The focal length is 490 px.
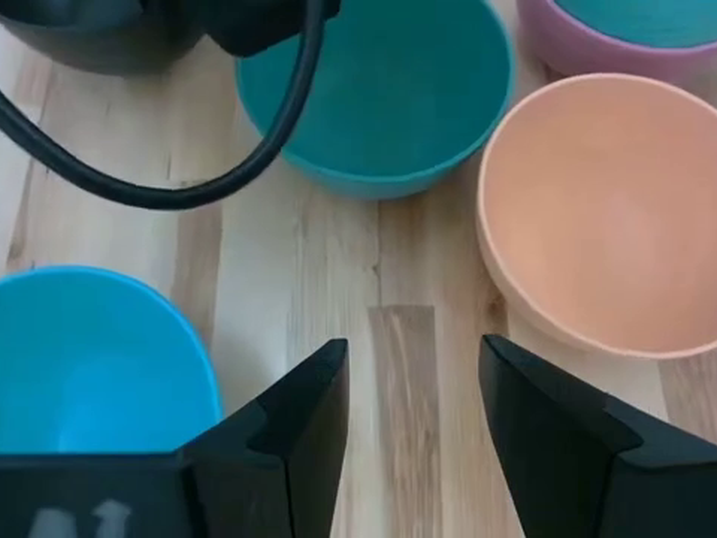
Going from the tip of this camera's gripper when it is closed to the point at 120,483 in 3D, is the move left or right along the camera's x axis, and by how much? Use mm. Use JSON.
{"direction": "left", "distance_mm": 30}

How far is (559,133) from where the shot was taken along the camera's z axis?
271 mm

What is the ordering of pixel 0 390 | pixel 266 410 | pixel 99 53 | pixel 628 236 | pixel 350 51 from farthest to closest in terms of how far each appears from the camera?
pixel 350 51 > pixel 628 236 > pixel 99 53 > pixel 0 390 > pixel 266 410

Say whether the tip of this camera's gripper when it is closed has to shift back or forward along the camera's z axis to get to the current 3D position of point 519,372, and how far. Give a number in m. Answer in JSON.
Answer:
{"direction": "back", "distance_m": 0.026}

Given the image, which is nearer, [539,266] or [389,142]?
[539,266]

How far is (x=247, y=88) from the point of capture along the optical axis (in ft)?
0.863

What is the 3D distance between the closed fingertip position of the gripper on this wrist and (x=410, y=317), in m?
0.180

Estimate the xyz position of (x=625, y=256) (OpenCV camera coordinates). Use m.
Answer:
(0.167, -0.008, 0.299)

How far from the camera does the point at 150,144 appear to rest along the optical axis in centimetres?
32.4

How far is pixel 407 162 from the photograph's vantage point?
315 mm

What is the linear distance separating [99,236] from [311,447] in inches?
11.30

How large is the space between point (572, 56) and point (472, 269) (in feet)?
0.467

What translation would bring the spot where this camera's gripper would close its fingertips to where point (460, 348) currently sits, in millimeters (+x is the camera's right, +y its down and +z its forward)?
(48, 27, 173)

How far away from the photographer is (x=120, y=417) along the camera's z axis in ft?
0.859

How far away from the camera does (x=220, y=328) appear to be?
0.940 feet

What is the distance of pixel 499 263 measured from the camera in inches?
8.81

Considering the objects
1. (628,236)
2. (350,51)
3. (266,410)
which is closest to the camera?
(266,410)

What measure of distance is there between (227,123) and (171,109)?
0.135 feet

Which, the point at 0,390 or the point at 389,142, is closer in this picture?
the point at 0,390

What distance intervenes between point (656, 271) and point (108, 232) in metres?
0.340

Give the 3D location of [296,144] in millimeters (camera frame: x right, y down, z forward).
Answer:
(-40, -80, 313)

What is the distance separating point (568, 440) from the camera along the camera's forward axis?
67mm

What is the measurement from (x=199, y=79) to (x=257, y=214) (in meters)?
0.113

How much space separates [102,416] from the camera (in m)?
0.262

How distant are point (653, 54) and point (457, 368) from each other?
20.8 cm

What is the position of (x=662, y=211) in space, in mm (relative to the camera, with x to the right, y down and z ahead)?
(181, -34, 283)
